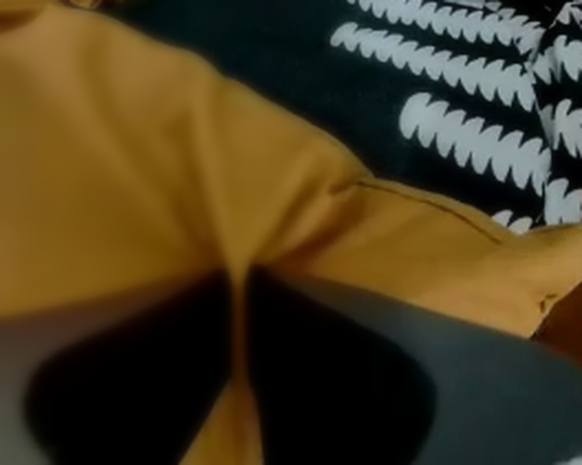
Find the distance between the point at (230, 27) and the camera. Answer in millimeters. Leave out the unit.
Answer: 316
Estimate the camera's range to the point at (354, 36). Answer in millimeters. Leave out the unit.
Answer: 302
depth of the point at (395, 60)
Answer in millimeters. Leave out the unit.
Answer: 288
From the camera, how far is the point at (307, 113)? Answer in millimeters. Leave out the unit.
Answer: 291
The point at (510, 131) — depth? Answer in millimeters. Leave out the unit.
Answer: 253
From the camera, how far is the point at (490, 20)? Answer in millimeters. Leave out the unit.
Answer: 274
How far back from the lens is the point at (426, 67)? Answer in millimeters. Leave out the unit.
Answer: 282
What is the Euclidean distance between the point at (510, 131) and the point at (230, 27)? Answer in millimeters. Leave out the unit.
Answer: 302
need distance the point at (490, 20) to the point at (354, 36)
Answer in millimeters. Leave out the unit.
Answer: 148
